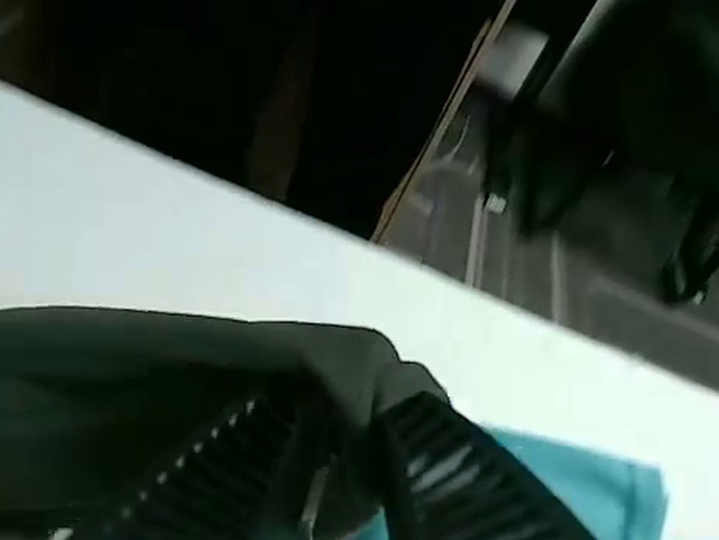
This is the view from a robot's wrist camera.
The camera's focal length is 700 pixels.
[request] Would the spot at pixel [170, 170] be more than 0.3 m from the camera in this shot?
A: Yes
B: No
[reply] A
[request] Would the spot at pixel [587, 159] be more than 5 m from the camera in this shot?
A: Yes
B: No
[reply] B
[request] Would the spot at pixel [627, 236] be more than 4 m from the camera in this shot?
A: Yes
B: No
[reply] B
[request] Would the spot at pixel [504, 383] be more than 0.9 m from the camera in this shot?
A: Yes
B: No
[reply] B
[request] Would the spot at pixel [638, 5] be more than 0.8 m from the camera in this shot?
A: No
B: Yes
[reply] B
